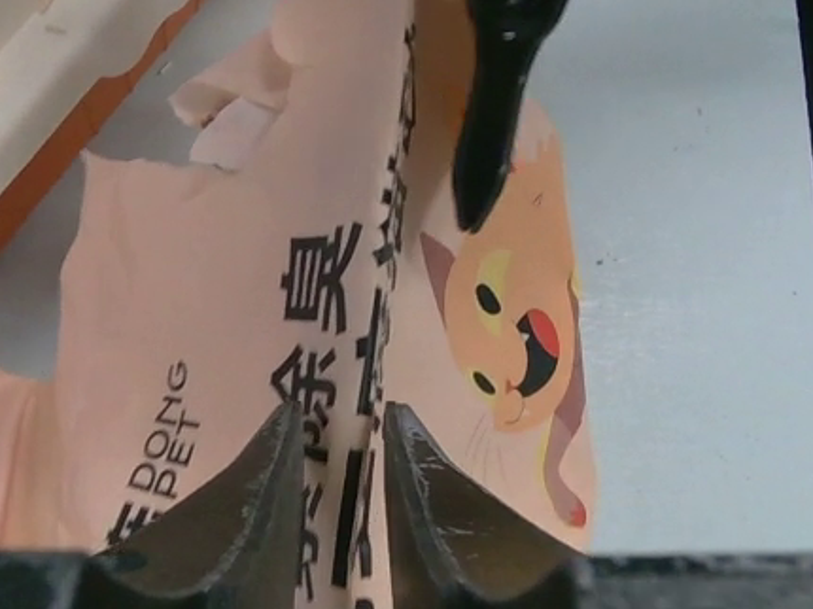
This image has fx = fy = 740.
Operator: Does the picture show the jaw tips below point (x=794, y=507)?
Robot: no
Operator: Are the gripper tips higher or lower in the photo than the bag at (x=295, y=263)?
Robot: lower
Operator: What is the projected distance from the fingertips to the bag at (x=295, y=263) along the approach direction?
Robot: 2.9 centimetres
